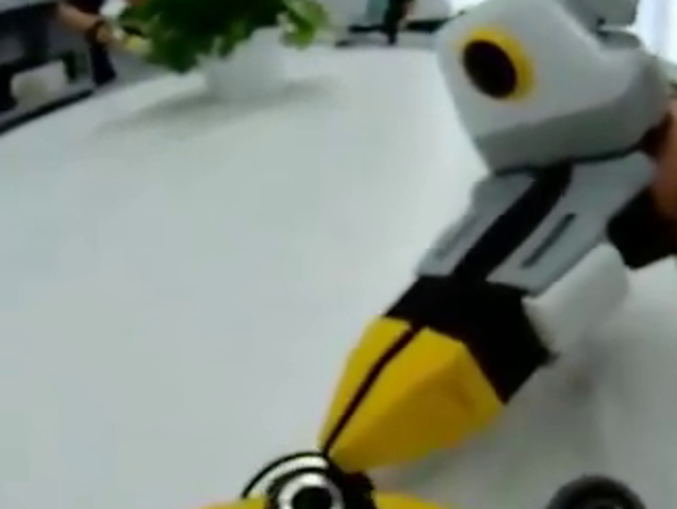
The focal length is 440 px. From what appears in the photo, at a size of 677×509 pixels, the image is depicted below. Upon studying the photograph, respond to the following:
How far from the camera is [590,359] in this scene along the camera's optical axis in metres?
0.19

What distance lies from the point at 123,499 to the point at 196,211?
24.1 cm

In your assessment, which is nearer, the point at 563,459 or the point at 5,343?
the point at 563,459

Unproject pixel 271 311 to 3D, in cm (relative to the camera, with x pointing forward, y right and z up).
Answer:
(22.5, -3.4, -2.9)

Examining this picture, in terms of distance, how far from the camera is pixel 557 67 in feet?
0.40

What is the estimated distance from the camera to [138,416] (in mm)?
165

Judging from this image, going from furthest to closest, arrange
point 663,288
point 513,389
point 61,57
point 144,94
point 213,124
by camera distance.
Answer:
point 61,57
point 144,94
point 213,124
point 663,288
point 513,389

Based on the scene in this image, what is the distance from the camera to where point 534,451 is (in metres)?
0.15

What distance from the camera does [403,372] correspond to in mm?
118

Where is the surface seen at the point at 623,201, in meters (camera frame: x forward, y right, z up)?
(0.111, 0.084, 0.017)

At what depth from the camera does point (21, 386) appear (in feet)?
0.57

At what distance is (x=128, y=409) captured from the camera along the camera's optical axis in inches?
6.58

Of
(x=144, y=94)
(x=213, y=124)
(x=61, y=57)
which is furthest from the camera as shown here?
(x=61, y=57)

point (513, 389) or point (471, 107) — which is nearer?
point (513, 389)

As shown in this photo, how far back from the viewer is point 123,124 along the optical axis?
648mm

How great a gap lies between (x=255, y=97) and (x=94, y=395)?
654 millimetres

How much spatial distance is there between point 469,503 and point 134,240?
0.897 feet

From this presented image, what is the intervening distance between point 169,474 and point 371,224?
0.698 feet

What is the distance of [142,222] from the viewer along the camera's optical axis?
32.3 centimetres

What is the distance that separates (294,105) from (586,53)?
0.58 m

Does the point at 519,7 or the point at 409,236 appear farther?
the point at 409,236

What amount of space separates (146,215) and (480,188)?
0.26 m

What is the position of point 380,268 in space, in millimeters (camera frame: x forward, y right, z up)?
(260, 25, -8)
